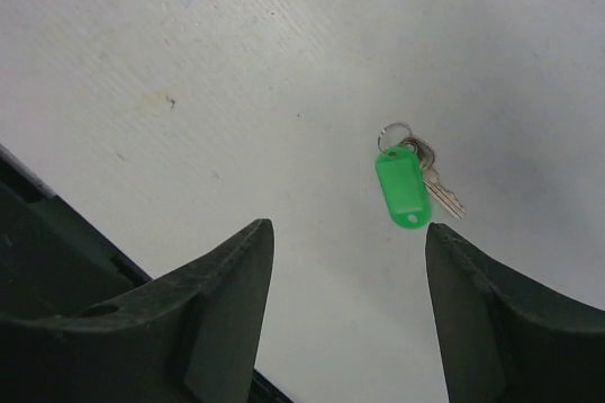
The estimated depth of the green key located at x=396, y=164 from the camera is 22 cm.
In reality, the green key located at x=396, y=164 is 2 cm wide.
